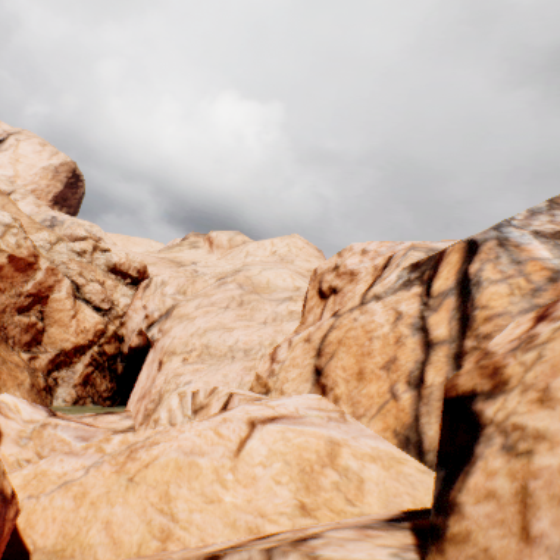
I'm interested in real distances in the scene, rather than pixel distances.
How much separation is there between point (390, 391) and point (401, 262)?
543 cm

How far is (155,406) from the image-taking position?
18233 millimetres

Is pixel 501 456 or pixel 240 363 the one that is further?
pixel 240 363

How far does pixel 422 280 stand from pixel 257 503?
26.0 ft

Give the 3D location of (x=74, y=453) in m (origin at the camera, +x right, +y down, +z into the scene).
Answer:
(-6.17, 5.13, 13.75)

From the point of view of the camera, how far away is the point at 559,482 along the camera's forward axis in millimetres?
4188

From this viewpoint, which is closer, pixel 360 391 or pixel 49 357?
pixel 360 391

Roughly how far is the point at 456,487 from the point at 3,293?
81.9 feet

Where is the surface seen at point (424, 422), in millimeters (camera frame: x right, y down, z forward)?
(3176, 3204, 11719)

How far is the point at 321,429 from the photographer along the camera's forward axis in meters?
12.7

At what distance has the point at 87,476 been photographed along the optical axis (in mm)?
12280

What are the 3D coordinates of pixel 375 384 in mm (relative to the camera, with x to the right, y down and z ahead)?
(2463, 2769, 13588)

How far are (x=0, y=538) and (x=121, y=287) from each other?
24577 mm

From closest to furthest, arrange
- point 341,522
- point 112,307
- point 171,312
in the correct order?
point 341,522 < point 171,312 < point 112,307

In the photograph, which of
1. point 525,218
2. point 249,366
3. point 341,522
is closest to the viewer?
point 341,522

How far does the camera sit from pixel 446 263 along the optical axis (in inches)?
555

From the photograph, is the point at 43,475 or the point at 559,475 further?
the point at 43,475

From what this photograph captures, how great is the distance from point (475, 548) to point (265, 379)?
1352 cm

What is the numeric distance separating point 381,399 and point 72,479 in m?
8.37

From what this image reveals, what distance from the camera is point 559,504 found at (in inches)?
160

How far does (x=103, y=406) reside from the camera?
2984cm

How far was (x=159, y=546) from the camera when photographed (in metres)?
9.95

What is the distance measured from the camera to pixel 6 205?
3453cm
